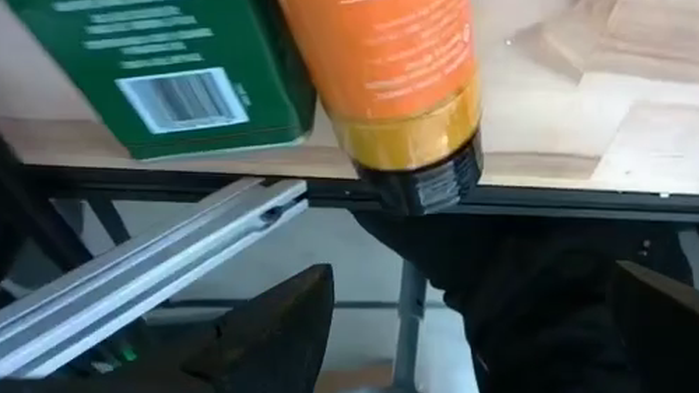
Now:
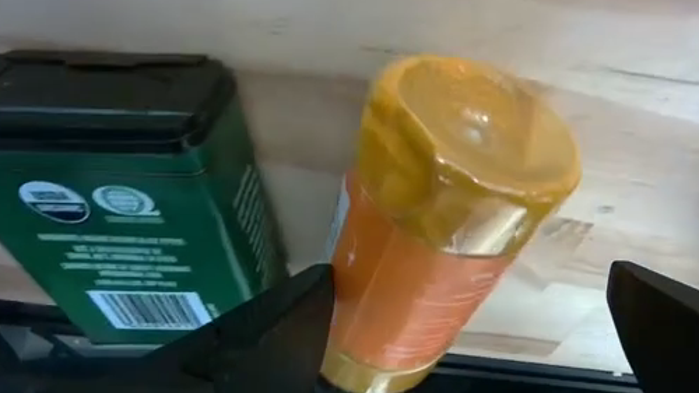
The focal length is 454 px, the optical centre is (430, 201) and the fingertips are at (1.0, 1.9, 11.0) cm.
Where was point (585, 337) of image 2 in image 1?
[627, 148]
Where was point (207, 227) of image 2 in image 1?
out of view
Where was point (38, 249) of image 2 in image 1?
[59, 25]
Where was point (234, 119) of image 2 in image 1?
out of view
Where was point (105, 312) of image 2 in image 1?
[139, 110]
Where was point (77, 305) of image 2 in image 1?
[112, 104]
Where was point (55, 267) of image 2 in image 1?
[79, 50]
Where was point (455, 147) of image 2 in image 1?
out of view
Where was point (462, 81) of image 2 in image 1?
out of view
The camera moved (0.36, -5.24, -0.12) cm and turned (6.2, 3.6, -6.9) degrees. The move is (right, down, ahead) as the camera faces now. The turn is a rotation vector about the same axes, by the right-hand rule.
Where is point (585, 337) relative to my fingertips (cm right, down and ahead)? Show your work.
Match in image 1: (627, 148)
Lens distortion: small
Without the rotation = (627, 148) rotated by (-6.2, -3.6, 6.9) degrees = (595, 220)
Shift in y = 220 - 337 = -117 px
Pixels from centre = 220 - 201 = 19 px
Depth = (focal length * move down - pixels from centre * move ahead) / shift = (454 * (-5.24) - 19 * (-0.12)) / (-117) = (-2378.96 - (-2.28)) / (-117) = -2376.68 / (-117) = 20.3 cm
Right of the camera = (x - centre x) * depth / focal length = (585 - 430) * 20.3 / 454 = 6.9 cm
Down from the camera = (y - centre y) * depth / focal length = (337 - 201) * 20.3 / 454 = 6.1 cm
Offset = (right, down, depth) - fingertips = (6.9, 6.1, 20.3) - (1.0, 1.9, 11.0) = (5.9, 4.2, 9.3) cm
Would closing now pinch that exact spot? no
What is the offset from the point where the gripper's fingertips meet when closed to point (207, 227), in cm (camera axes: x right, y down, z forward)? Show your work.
Match in image 1: out of view, so can't triangulate
Estimated depth ~ 10.2 cm
Right of the camera = (x - centre x) * depth / focal length = (207 - 430) * 10.2 / 454 = -5.0 cm
Down from the camera = (y - centre y) * depth / focal length = (227 - 201) * 10.2 / 454 = 0.6 cm
Offset = (right, down, depth) - fingertips = (-5.0, 0.6, 10.2) - (1.0, 1.9, 11.0) = (-6.0, -1.3, -0.8) cm
Would closing now pinch that exact spot? no
